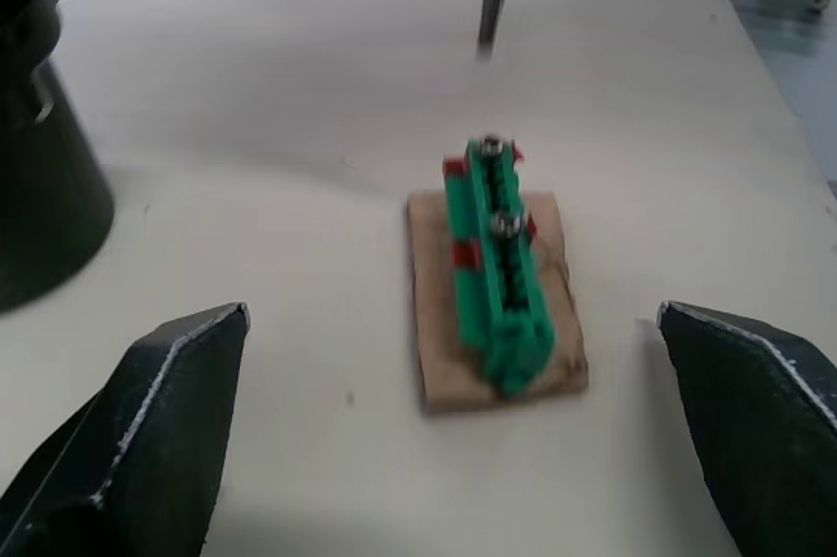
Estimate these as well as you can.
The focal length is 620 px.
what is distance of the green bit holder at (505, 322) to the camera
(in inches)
3.5 in
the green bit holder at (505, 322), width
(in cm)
1.3 cm
